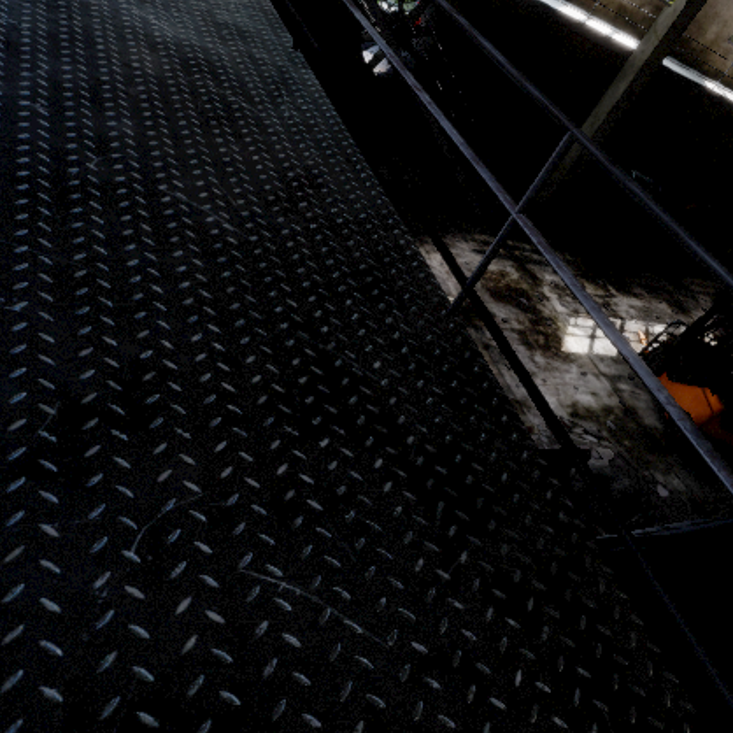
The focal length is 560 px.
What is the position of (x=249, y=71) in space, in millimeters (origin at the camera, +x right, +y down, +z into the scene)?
(-553, -1381, 2721)

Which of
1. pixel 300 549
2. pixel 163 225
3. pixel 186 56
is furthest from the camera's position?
pixel 186 56

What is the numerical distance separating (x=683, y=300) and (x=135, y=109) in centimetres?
1672

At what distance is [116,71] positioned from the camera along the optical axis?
216cm

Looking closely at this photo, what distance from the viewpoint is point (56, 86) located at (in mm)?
1910

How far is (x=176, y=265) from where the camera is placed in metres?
1.53

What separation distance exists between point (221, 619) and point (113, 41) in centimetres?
236

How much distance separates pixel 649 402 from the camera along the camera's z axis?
10931 mm

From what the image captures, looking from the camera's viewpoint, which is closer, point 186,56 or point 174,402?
point 174,402

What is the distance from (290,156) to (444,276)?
8.93 metres

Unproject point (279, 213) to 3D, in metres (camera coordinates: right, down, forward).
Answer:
(-0.30, -0.52, 1.95)

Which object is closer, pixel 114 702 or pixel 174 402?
pixel 114 702

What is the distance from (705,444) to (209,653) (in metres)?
1.08

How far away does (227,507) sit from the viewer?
1.09 meters

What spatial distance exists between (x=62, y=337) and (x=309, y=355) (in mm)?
588

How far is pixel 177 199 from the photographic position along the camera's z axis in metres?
1.75

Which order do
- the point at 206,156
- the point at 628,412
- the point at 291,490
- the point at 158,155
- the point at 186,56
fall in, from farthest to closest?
the point at 628,412 > the point at 186,56 > the point at 206,156 > the point at 158,155 > the point at 291,490

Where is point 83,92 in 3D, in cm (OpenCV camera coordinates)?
(-97, -93, 196)

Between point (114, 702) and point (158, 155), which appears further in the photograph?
point (158, 155)

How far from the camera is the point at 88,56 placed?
215cm

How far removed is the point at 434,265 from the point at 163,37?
8.82 m

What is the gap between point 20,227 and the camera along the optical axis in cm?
139

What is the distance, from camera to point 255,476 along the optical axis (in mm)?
1170
